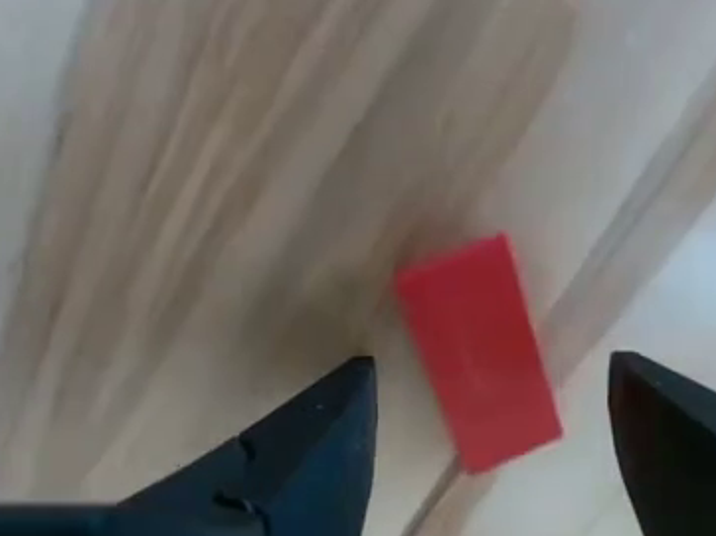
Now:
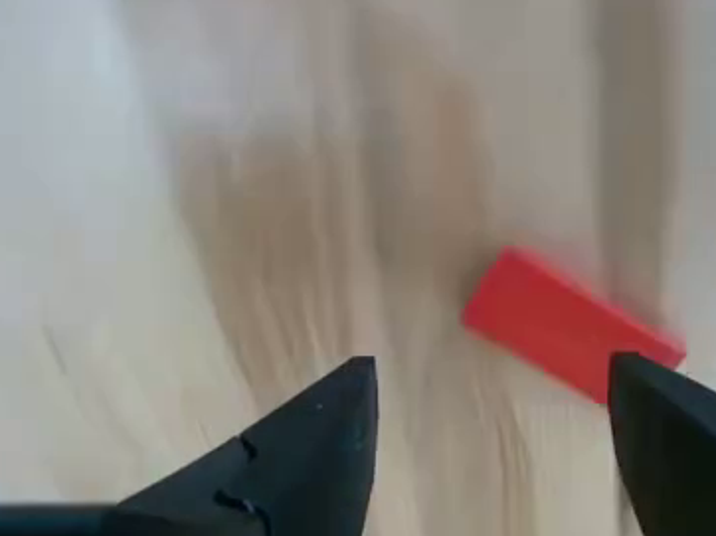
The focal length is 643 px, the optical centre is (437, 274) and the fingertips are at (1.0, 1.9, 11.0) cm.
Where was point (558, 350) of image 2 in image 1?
[475, 402]
